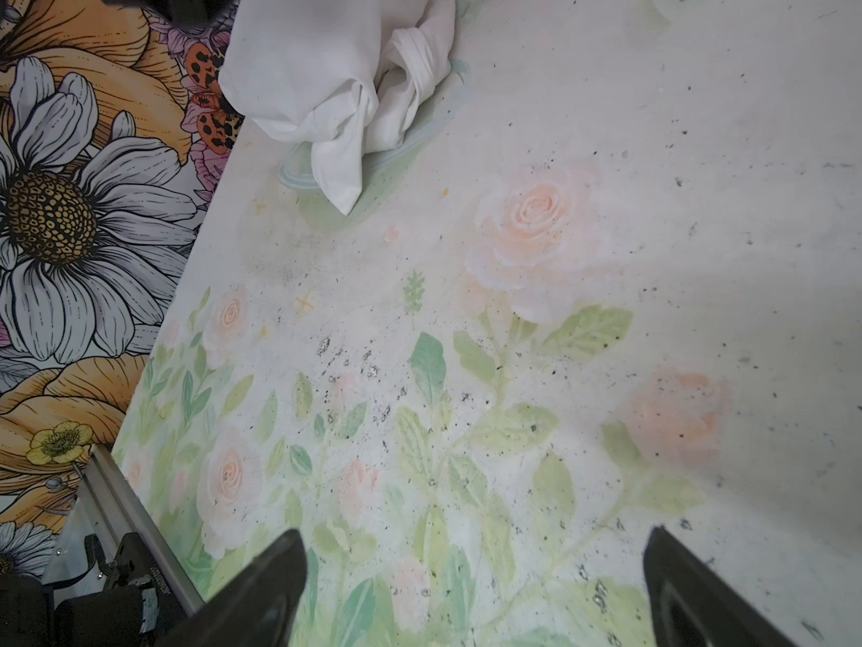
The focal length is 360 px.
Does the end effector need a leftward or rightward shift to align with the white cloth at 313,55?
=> left
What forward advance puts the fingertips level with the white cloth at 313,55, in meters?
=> 0.301
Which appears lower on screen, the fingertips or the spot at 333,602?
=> the spot at 333,602
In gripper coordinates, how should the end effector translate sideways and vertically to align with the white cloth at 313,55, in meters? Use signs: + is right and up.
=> (-0.128, 0.148)
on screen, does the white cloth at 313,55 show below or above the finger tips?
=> above
